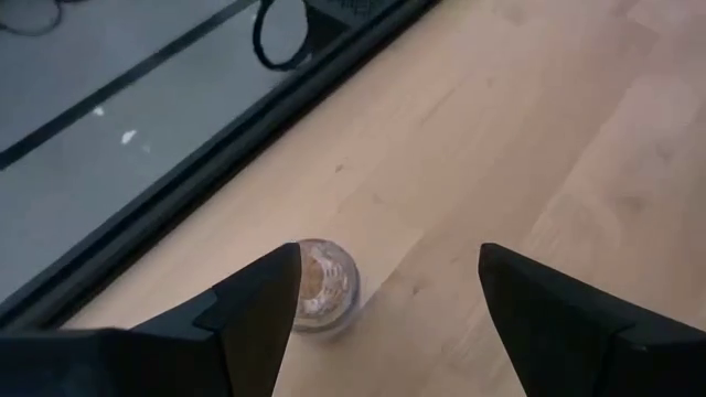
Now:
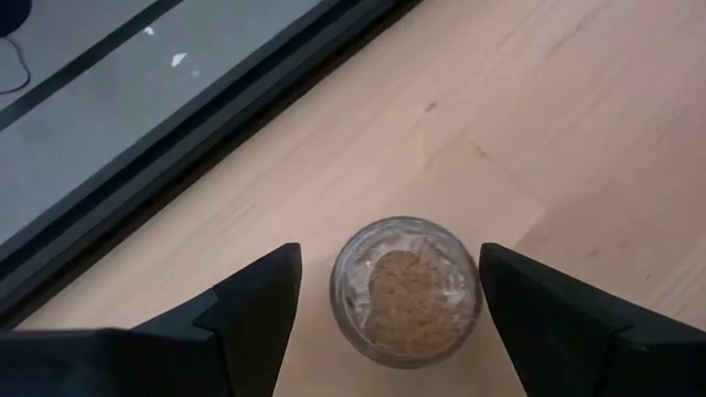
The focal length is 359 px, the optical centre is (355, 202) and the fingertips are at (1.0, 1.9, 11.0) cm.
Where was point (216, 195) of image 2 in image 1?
[185, 243]
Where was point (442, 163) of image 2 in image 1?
[350, 207]
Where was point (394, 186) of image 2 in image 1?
[316, 226]
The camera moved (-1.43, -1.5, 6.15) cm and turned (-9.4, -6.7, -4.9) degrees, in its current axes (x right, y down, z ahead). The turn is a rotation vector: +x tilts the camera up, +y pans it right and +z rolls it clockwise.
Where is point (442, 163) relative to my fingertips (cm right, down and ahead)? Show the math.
In image 1: (350, 207)
Lens distortion: small
Without the rotation = (350, 207) rotated by (9.4, 6.7, 4.9) degrees = (394, 149)
Disparity in x = 394 − 442 = -48 px
Pixels from centre = 394 − 355 = 39 px
Depth = (focal length × move right − pixels from centre × move ahead) / disparity = (359 × (-1.43) − 39 × 6.15) / (-48) = (-513.37 − 239.85) / (-48) = -753.22 / (-48) = 15.7 cm
Right of the camera = (x − centre x) × depth / focal length = (442 − 355) × 15.7 / 359 = 3.8 cm
Down from the camera = (y − centre y) × depth / focal length = (163 − 202) × 15.7 / 359 = -1.7 cm
From the fingertips = (right, down, depth) − fingertips = (3.8, -1.7, 15.7) − (1.0, 1.9, 11.0) = (2.8, -3.6, 4.7) cm
Between the fingers? no
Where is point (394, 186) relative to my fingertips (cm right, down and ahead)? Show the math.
In image 1: (316, 226)
Lens distortion: small
Without the rotation = (316, 226) rotated by (9.4, 6.7, 4.9) degrees = (359, 165)
Disparity in x = 359 − 394 = -35 px
Pixels from centre = 359 − 355 = 4 px
Depth = (focal length × move right − pixels from centre × move ahead) / disparity = (359 × (-1.43) − 4 × 6.15) / (-35) = (-513.37 − 24.6) / (-35) = -537.97 / (-35) = 15.4 cm
Right of the camera = (x − centre x) × depth / focal length = (394 − 355) × 15.4 / 359 = 1.7 cm
Down from the camera = (y − centre y) × depth / focal length = (186 − 202) × 15.4 / 359 = -0.7 cm
From the fingertips = (right, down, depth) − fingertips = (1.7, -0.7, 15.4) − (1.0, 1.9, 11.0) = (0.7, -2.6, 4.4) cm
Between the fingers? no
